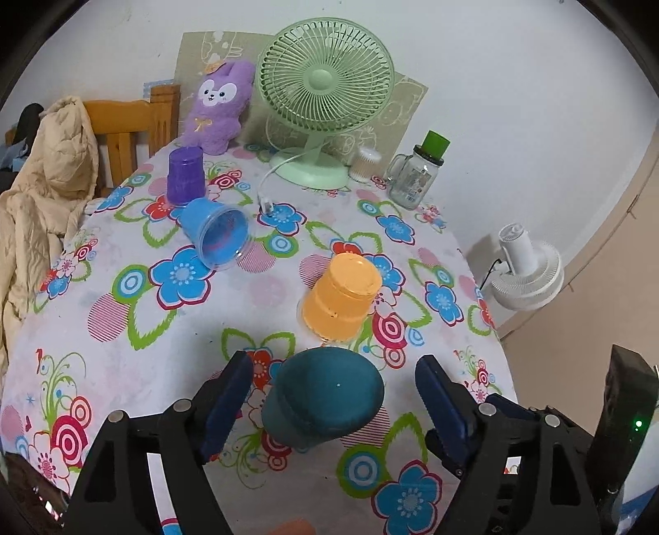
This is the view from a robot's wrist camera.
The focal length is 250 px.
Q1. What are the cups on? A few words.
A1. A floral tablecloth

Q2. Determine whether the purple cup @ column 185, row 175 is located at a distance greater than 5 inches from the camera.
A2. yes

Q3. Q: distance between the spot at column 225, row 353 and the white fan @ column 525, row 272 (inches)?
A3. 32.9 inches

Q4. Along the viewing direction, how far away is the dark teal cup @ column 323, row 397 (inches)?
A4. 4.8 inches

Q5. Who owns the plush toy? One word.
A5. Unknown

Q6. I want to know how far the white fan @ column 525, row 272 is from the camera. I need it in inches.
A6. 25.0 inches

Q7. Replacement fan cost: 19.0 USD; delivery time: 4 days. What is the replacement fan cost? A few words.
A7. 19.0 USD

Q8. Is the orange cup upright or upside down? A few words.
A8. Upside down

